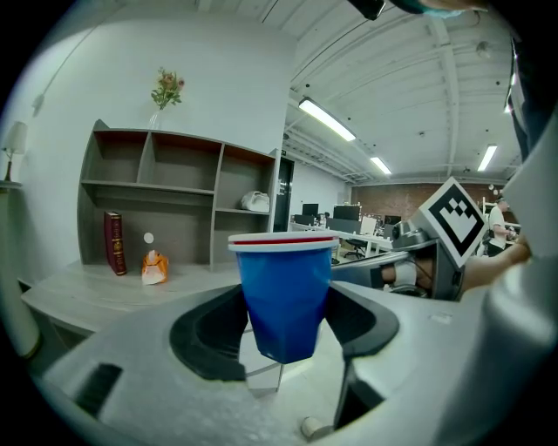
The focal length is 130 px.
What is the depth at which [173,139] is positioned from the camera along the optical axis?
40.8 centimetres

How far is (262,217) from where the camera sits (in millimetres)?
694

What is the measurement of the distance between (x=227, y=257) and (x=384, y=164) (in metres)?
4.11

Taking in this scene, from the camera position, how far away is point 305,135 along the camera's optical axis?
2.63 m

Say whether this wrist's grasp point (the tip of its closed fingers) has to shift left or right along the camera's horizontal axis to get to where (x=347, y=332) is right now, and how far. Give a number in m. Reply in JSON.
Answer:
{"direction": "right", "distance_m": 0.038}

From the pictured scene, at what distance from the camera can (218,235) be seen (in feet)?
2.07

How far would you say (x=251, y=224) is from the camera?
721 millimetres

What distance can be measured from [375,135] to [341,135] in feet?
3.71

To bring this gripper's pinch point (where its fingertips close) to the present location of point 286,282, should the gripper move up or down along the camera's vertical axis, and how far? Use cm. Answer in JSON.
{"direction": "up", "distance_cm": 1.8}

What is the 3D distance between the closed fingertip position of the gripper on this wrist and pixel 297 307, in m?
0.03

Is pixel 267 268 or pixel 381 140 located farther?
pixel 381 140

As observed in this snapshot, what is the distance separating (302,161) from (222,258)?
12.898 ft

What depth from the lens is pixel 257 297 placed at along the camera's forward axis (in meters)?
0.08

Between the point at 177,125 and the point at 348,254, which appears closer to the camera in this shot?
the point at 177,125

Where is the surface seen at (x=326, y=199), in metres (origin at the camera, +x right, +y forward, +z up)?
(1.625, 4.574, 0.839)

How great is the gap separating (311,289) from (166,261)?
62.5 centimetres

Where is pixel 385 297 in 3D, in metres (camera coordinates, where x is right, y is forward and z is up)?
(0.063, 0.061, -0.046)

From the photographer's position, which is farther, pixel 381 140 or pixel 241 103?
pixel 381 140

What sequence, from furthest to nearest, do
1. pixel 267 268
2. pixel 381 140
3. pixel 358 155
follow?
pixel 358 155 > pixel 381 140 > pixel 267 268

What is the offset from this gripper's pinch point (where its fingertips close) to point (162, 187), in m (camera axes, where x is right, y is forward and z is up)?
(-0.452, 0.275, 0.183)

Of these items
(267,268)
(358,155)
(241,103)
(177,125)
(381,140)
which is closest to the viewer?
(267,268)

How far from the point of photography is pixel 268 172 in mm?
663

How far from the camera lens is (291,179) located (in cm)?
363.8

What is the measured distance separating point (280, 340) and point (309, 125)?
3.13 m

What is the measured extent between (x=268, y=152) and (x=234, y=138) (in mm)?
211

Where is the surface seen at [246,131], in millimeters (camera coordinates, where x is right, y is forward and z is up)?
(-196, 636, 504)

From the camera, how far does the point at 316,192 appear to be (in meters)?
4.28
